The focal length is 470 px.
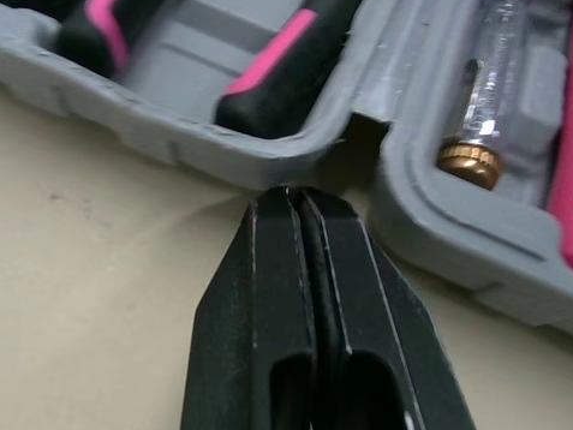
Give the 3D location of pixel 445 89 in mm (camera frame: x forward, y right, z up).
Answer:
(94, 31, 25)

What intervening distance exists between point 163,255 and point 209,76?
0.138 ft

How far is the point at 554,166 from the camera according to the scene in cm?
11.2

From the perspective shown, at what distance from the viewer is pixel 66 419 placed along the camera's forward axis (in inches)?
3.57

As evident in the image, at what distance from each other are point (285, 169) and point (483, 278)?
4.1cm

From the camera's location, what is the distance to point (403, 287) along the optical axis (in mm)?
65

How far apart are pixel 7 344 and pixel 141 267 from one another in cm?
3.1

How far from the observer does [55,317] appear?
9.8 cm

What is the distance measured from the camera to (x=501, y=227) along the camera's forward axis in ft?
0.271

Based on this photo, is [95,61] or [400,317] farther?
[95,61]

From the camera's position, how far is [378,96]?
0.091m

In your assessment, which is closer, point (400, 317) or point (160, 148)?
point (400, 317)

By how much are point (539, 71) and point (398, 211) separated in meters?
0.060

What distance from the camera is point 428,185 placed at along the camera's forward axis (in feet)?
0.276

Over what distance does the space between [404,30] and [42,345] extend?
0.329 ft

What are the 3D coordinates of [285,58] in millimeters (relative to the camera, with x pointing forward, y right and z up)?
(92, 0, 31)

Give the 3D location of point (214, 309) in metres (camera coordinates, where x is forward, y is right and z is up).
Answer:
(0.061, -0.009, -0.012)

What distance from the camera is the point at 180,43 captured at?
10.9 cm

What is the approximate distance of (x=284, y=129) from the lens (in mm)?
92

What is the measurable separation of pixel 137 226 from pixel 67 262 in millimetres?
17
